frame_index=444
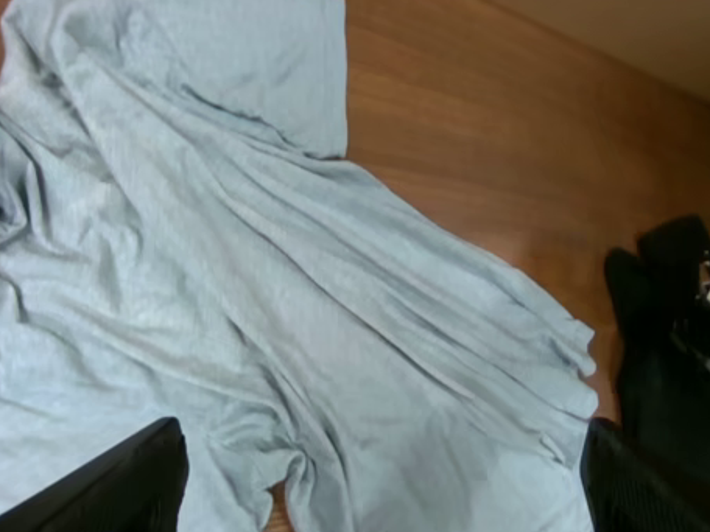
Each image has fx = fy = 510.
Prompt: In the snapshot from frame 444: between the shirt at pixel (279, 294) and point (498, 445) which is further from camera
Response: point (498, 445)

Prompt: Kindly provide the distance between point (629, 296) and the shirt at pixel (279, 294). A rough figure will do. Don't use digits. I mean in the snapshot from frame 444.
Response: eighteen inches

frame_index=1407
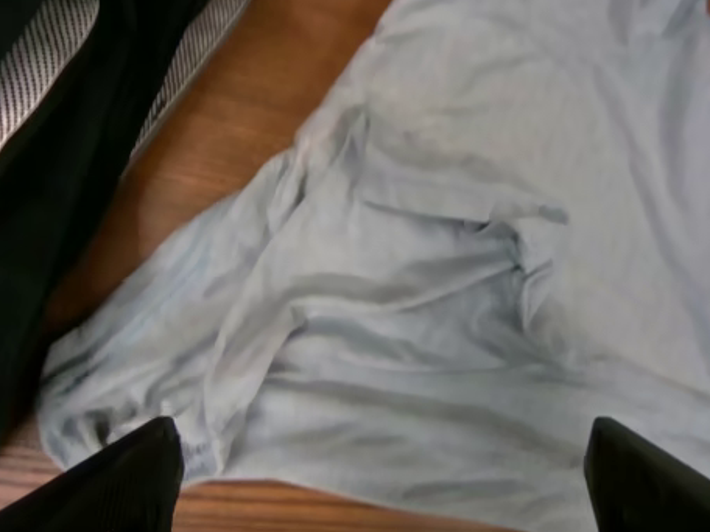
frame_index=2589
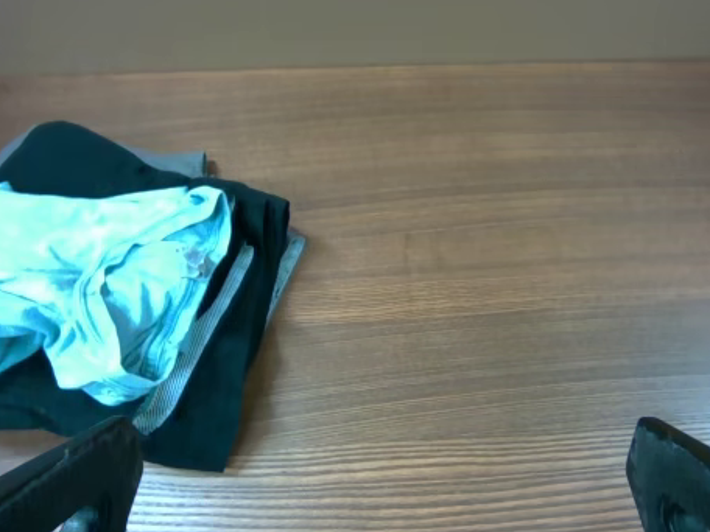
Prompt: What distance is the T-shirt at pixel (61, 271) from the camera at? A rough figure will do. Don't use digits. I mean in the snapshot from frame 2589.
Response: fifteen inches

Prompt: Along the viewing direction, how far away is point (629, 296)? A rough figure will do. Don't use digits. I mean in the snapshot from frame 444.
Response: twenty-four inches

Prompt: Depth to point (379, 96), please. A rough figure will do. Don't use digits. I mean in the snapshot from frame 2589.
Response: twenty-six inches

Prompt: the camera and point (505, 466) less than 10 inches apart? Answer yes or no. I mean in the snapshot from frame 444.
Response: no

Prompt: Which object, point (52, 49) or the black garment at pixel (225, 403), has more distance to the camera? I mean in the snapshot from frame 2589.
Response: point (52, 49)

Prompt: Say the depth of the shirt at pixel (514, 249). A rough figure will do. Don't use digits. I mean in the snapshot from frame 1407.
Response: eleven inches

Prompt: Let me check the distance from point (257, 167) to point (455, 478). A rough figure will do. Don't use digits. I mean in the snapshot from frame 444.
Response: thirteen inches

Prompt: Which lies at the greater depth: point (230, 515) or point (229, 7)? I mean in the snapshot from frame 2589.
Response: point (229, 7)

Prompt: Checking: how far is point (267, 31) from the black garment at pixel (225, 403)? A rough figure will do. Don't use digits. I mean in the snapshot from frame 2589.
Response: eighteen inches

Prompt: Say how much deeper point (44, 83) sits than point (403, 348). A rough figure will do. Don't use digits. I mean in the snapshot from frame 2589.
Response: seven inches

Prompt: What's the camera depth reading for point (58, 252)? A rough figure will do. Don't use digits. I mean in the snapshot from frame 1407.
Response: seven inches

